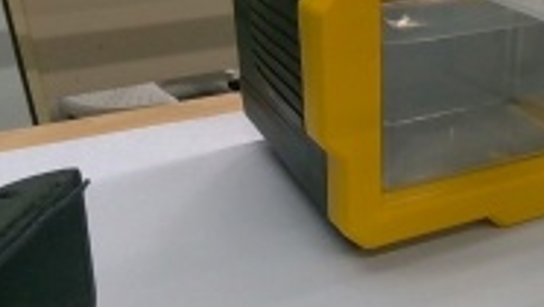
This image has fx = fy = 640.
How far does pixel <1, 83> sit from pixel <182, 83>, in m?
0.38 m or so.

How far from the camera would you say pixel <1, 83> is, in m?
It's about 1.32 m away.

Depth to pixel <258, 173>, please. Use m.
0.35 m.

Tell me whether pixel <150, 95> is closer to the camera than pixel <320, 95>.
no

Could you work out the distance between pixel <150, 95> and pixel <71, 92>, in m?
About 0.17 m.

